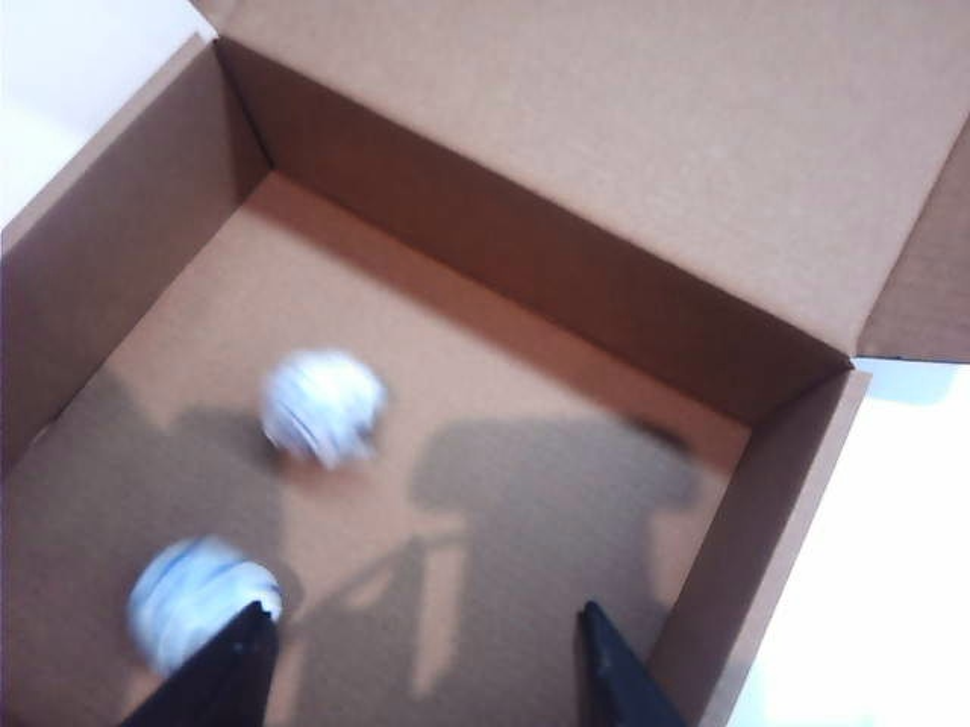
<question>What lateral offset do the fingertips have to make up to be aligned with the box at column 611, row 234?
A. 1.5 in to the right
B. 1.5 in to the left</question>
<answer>A</answer>
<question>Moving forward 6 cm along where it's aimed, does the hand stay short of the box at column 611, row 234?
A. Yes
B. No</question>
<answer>A</answer>
